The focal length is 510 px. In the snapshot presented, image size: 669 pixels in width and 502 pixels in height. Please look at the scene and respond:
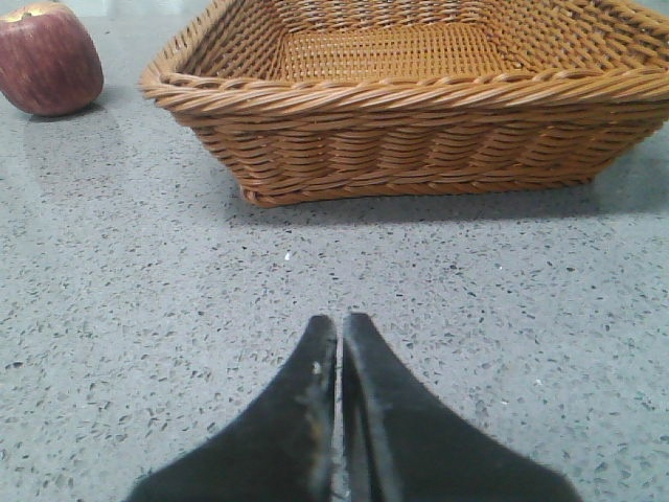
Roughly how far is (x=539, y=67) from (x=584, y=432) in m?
0.250

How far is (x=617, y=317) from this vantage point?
7.19 inches

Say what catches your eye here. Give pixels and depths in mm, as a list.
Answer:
- grey speckled table [127, 315]: 195 mm
- brown basket [418, 100]: 188 mm
- dull red apple-like fruit [46, 56]: 324 mm

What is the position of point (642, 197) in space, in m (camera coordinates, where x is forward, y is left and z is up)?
(0.245, -0.144, 0.015)

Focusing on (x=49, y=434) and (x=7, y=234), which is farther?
(x=7, y=234)

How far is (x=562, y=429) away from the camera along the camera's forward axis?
0.149m

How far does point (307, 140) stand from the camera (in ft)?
0.695

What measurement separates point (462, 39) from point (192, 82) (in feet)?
0.965

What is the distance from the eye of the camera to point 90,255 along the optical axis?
0.227m

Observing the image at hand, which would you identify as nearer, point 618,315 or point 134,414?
point 134,414

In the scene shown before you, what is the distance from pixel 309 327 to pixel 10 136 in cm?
32.0

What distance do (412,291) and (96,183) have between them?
0.606 feet

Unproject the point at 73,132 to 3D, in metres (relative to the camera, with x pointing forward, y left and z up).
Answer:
(0.338, 0.170, 0.063)

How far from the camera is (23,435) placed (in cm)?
15.5

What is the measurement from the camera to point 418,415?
0.071m

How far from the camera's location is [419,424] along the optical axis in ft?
0.225

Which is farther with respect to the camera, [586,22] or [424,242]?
[586,22]

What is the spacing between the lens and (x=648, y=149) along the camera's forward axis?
28.3cm
